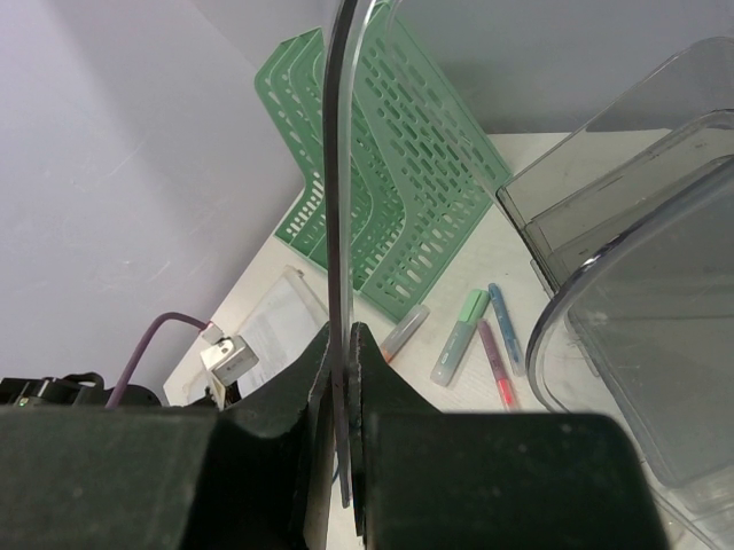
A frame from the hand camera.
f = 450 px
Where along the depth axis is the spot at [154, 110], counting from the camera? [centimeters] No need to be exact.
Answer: 88
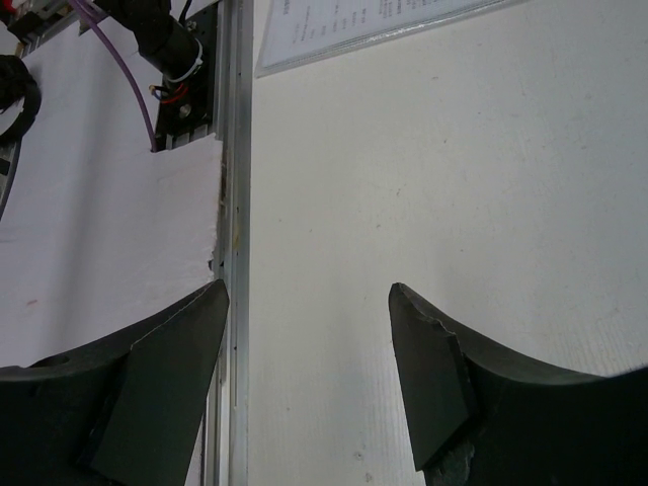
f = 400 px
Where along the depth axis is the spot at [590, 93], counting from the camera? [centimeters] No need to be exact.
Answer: 29
